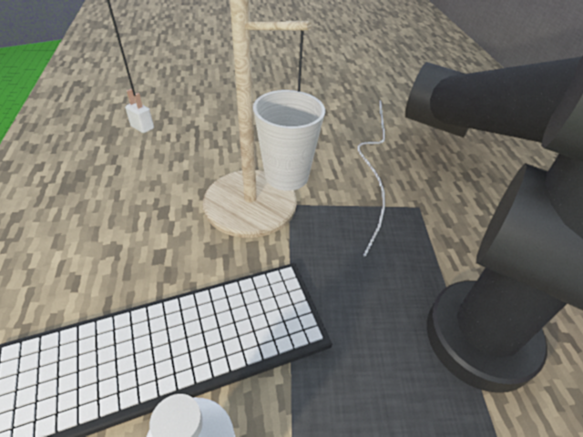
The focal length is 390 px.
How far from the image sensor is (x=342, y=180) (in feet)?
2.27

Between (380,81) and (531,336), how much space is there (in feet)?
2.41

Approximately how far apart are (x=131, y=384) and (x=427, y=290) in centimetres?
38.6

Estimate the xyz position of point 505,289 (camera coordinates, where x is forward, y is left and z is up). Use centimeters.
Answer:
(37.2, -21.2, -7.0)

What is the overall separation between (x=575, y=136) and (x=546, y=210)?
73mm

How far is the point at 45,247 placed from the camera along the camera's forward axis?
1.867 ft

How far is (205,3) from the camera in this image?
4.174ft

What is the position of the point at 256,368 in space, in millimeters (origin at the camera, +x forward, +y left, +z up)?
(442, 39, -170)

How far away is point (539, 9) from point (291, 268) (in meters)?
0.92

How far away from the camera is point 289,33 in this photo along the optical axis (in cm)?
114.1

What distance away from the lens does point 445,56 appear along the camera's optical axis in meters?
1.09

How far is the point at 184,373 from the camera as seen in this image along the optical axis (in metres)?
0.43

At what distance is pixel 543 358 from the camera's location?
0.43 m

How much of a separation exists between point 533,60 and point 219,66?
0.79 metres

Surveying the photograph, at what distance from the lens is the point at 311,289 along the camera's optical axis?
53.2 centimetres

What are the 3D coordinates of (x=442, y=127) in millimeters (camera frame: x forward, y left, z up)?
(692, -276, 165)

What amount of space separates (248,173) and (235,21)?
0.21 meters

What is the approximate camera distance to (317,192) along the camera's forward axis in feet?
2.19
